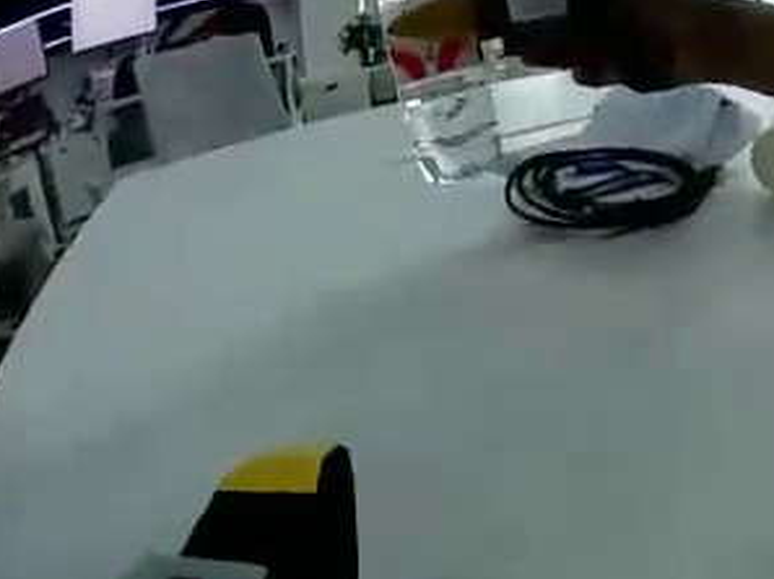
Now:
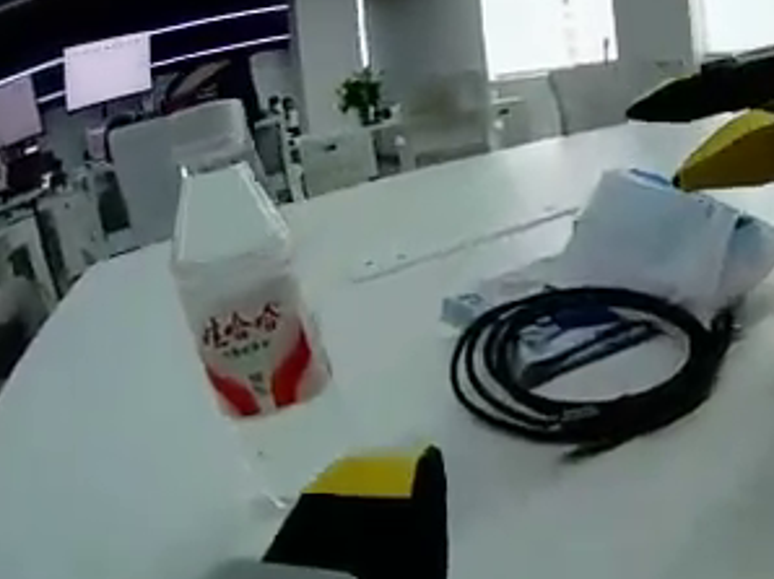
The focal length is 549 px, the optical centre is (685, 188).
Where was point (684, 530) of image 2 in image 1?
[680, 267]
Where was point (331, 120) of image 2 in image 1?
[330, 62]
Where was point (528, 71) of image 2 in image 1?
hidden
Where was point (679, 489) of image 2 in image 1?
[676, 249]
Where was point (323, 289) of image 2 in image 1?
[374, 165]
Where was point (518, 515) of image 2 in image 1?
[563, 264]
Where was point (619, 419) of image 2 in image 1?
[634, 214]
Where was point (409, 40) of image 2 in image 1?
out of view
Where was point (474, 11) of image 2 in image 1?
out of view
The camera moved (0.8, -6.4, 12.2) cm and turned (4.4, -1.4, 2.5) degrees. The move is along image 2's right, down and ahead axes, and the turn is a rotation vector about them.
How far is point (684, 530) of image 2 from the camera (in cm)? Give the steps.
Same point in image 1: (680, 267)
Lens distortion: too large to triangulate
Depth ≈ 18.1 cm
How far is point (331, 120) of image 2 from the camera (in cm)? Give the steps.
Same point in image 1: (330, 62)
Lens distortion: too large to triangulate
Depth ≈ 515.3 cm
